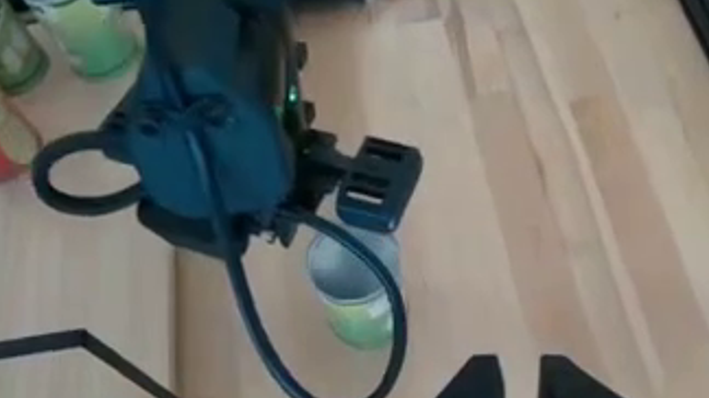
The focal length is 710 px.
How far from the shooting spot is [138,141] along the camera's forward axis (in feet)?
0.949

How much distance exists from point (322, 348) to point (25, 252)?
25.3 centimetres

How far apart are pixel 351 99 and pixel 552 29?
216mm

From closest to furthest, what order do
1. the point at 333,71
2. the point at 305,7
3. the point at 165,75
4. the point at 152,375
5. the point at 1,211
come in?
the point at 165,75 < the point at 152,375 < the point at 1,211 < the point at 333,71 < the point at 305,7

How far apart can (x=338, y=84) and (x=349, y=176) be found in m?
0.343

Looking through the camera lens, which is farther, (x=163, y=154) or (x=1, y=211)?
(x=1, y=211)

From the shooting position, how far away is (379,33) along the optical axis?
2.441ft

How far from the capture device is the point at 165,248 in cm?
58.7

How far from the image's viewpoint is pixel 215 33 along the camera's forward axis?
285 mm

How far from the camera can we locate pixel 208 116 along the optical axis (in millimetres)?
283

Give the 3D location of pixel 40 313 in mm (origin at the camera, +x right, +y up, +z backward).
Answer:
(-241, -90, -571)

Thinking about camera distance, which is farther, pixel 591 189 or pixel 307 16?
pixel 307 16

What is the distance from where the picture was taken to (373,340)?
55.2 cm

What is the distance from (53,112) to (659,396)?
1.897 ft

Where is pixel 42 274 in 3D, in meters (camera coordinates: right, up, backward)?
(-0.246, -0.062, -0.590)

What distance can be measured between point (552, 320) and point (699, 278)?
12.9 centimetres

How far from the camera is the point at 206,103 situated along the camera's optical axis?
28.0 centimetres

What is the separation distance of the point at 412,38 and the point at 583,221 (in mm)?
265

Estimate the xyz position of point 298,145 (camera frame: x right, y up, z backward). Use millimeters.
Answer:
(-29, 28, -395)

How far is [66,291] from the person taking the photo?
578mm

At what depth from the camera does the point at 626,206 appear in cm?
60.0

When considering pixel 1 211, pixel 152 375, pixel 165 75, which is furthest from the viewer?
pixel 1 211

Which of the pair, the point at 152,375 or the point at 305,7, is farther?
the point at 305,7
